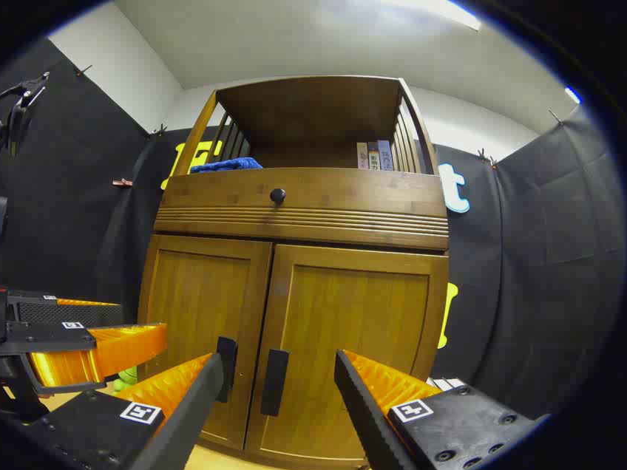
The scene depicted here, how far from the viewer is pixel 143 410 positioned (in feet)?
0.16

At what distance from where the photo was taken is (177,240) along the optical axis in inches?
16.03

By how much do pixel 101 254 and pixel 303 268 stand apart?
1.04 meters

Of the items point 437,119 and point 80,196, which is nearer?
point 80,196

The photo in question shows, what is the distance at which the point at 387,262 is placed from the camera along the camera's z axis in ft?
1.14

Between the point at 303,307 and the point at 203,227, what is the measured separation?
9.59 inches

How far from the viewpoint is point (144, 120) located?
1.45 metres

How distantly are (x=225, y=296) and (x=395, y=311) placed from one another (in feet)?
0.90

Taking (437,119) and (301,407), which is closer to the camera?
(301,407)

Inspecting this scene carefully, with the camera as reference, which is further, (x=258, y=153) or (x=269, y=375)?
(x=258, y=153)

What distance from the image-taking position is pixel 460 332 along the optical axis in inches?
30.94

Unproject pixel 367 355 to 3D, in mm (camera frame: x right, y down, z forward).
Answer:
(87, 201, 310)

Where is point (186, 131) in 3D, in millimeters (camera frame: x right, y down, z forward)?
(-700, -702, 1117)

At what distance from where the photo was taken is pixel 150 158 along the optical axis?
1061mm

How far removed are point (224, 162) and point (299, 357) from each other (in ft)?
1.58

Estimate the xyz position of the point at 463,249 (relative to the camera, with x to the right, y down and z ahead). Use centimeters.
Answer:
(65.7, 5.8, 88.5)

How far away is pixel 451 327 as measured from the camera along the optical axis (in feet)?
2.61

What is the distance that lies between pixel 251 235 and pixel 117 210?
1.00 meters

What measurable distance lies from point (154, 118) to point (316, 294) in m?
2.29

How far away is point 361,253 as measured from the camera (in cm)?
35.6

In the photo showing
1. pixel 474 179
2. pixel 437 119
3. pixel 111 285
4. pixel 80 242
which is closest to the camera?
pixel 80 242

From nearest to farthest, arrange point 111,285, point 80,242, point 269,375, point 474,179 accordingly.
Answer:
point 269,375 < point 80,242 < point 111,285 < point 474,179

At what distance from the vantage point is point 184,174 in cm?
50.8
